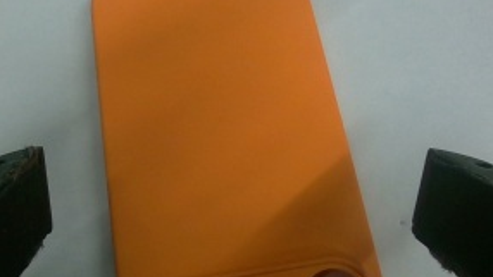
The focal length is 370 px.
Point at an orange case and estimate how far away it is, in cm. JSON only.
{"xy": [237, 210], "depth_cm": 11.2}
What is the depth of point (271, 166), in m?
0.115
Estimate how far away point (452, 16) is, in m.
0.135
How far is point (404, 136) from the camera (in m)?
0.125
